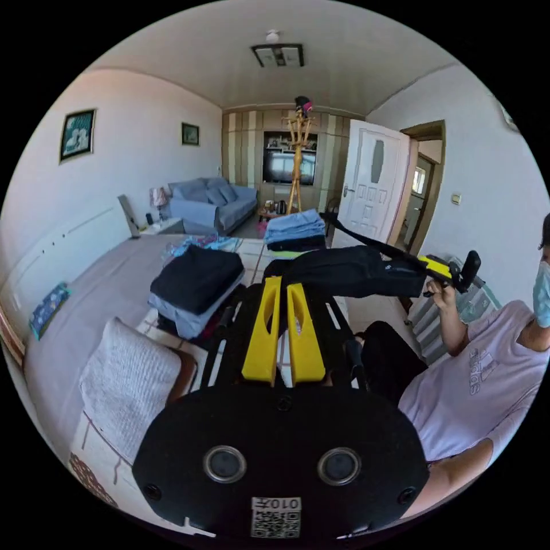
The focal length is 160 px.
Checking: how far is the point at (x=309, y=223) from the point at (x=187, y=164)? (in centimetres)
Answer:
Close to 330.3 centimetres.
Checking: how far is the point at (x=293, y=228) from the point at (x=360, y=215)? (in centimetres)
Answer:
Close to 214.1 centimetres.
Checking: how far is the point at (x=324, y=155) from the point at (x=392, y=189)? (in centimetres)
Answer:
Close to 240.3 centimetres.
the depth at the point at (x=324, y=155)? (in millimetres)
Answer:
Roughly 3477 millimetres from the viewpoint.
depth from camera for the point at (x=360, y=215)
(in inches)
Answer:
The camera is 98.9 inches from the point at (x=360, y=215).
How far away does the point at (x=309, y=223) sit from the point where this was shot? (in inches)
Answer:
Approximately 42.7 inches.
